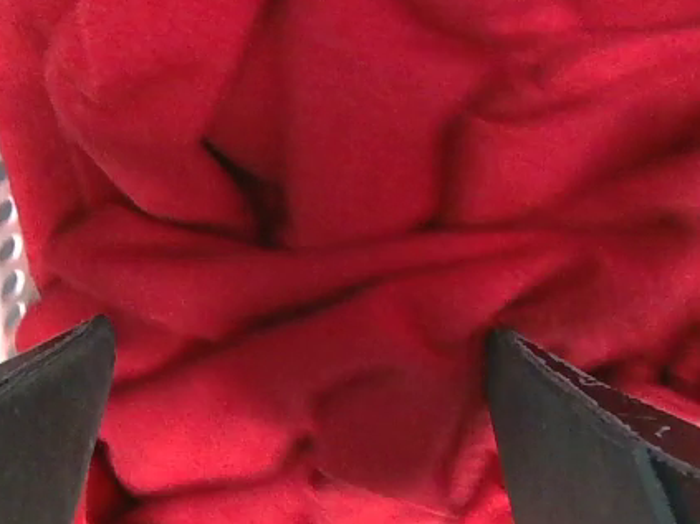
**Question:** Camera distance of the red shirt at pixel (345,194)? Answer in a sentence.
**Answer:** The red shirt at pixel (345,194) appears at a camera distance of 13.9 centimetres.

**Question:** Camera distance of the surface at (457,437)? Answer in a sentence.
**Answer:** The surface at (457,437) appears at a camera distance of 14.3 centimetres.

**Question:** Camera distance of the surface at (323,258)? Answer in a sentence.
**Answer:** The surface at (323,258) appears at a camera distance of 14.0 centimetres.

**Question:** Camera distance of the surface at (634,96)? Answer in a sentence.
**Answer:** The surface at (634,96) appears at a camera distance of 13.3 centimetres.

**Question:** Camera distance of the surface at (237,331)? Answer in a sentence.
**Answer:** The surface at (237,331) appears at a camera distance of 14.3 centimetres.

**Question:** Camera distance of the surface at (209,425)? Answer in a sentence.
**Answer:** The surface at (209,425) appears at a camera distance of 14.5 centimetres.

